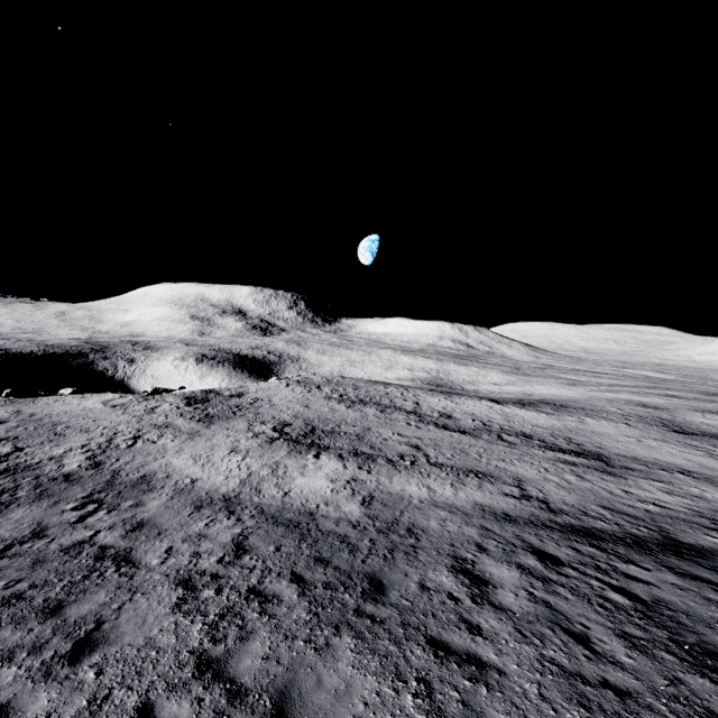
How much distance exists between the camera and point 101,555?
9.85 m

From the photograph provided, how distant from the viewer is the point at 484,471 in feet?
67.5

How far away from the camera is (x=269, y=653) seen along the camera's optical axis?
623cm

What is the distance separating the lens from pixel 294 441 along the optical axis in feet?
80.6

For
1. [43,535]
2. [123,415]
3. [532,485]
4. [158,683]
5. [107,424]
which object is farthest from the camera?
[123,415]

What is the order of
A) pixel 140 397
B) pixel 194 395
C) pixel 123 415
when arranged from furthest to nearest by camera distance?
1. pixel 194 395
2. pixel 140 397
3. pixel 123 415

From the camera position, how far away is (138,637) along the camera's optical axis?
6602mm

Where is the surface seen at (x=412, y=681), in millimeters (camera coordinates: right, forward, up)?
(858, 5781, -5194)

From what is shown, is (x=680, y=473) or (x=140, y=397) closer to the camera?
(x=680, y=473)

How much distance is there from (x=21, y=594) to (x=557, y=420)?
44.1 meters

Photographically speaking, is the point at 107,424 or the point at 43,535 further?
the point at 107,424

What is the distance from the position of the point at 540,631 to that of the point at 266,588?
19.4 feet

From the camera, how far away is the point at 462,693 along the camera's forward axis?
560 cm

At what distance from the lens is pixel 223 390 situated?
43.2 metres

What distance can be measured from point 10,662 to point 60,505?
885 cm

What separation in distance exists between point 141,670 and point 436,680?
15.7 feet

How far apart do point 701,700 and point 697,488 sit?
19.6 meters

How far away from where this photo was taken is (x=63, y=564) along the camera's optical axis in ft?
30.7

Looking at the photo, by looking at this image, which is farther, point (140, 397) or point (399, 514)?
point (140, 397)

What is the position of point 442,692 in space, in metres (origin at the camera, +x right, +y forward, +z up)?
(1.30, 5.60, -5.20)

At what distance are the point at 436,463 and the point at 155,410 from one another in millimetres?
25153

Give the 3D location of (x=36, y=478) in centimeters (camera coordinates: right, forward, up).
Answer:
(-1406, 1565, -521)

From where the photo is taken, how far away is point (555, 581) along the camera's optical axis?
9383 millimetres
